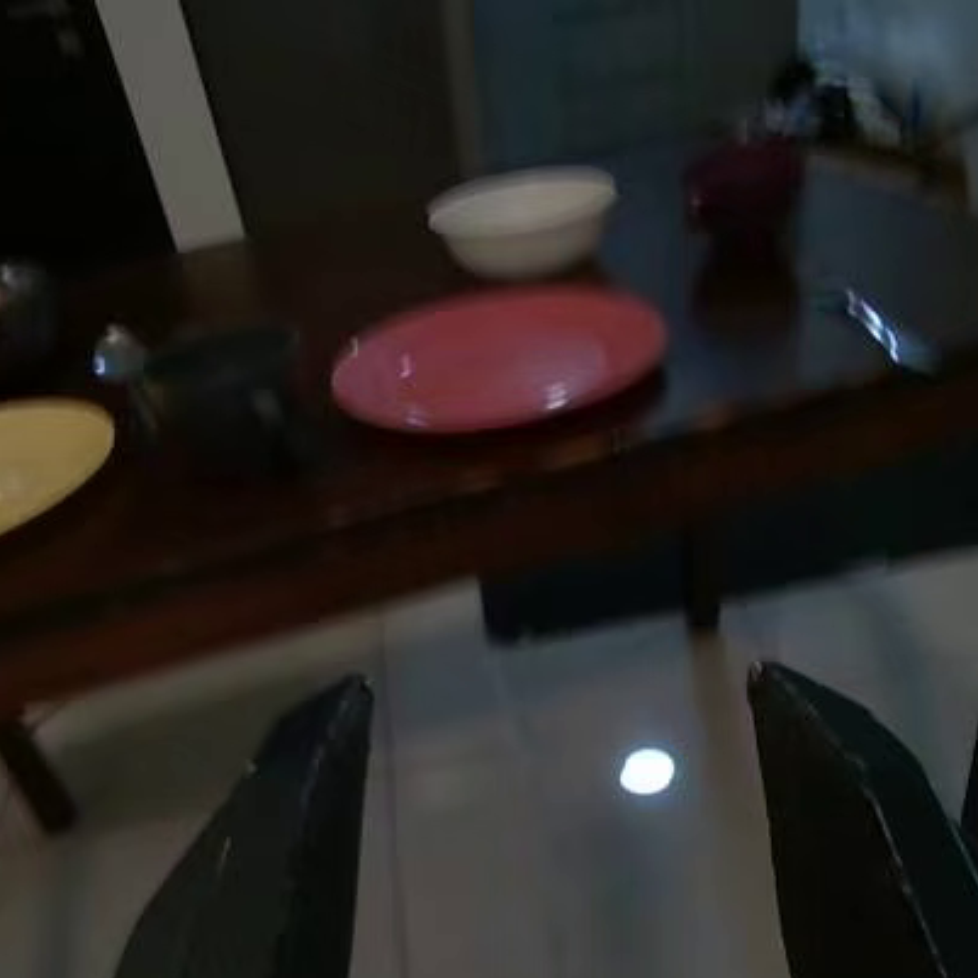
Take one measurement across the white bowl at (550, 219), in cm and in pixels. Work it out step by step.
True size ~ 12.7 cm
Edges: (447, 240), (612, 207)
Size in pixels = sqrt((612 - 447)**2 + (240 - 207)**2) = 168 px
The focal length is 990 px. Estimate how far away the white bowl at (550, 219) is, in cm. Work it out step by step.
Distance = focal length * true size / size in pixels = 990 * 12.7 / 168 = 74.8 cm
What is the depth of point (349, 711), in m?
0.106
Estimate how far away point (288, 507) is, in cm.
50.7
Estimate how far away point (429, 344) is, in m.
0.658
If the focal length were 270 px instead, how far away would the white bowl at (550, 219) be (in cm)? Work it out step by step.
Distance = focal length * true size / size in pixels = 270 * 12.7 / 168 = 20.4 cm
